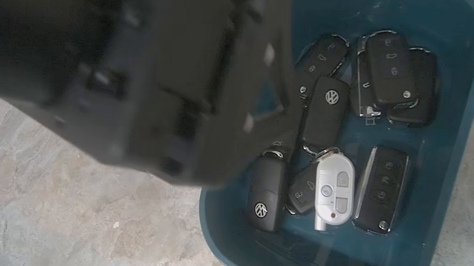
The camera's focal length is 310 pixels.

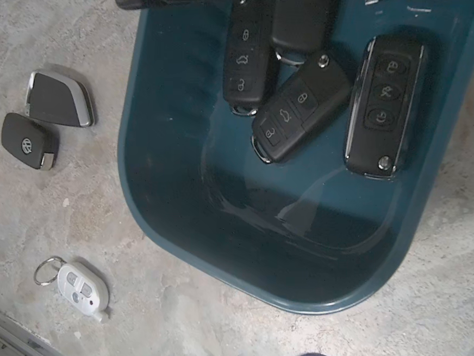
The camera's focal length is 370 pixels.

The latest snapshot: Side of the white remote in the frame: left.
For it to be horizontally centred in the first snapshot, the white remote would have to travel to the left.
